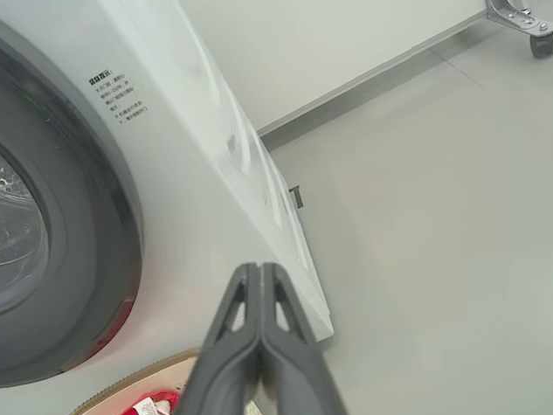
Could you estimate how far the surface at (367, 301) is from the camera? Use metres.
0.625 m or so.
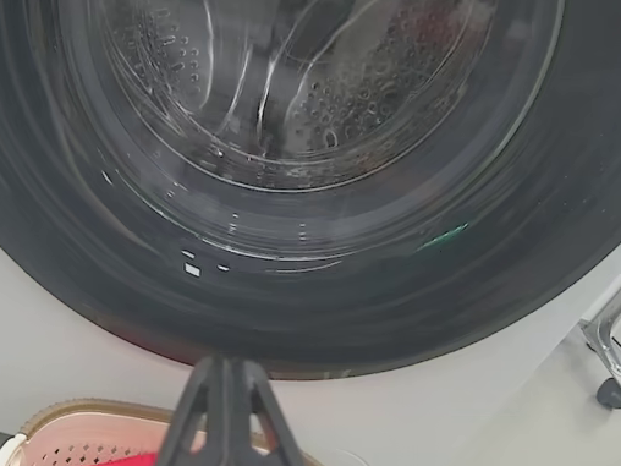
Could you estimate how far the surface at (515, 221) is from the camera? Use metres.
0.391 m or so.
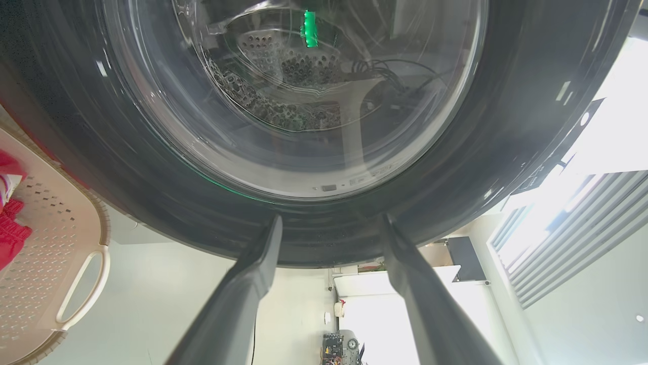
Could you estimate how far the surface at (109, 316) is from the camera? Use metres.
0.455 m or so.
